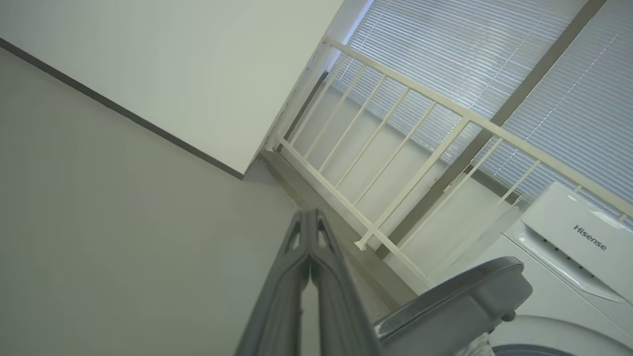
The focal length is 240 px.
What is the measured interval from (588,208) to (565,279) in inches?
5.30

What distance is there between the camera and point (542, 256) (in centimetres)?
44.1

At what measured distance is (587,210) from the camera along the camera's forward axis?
0.415 meters

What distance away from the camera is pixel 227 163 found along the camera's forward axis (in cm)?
136.3

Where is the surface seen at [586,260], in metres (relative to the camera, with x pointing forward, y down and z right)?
(0.399, 0.155, 0.473)

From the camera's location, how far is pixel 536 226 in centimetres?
45.2

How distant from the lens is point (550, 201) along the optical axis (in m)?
0.450

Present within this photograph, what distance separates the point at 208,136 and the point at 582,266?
1.426m

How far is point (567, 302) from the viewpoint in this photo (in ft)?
1.297

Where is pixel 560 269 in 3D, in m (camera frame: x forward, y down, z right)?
(0.420, 0.177, 0.443)

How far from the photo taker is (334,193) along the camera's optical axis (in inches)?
59.92

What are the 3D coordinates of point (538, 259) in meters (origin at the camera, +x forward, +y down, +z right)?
(0.441, 0.165, 0.418)

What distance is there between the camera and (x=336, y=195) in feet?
4.965

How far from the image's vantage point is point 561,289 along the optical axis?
0.407m
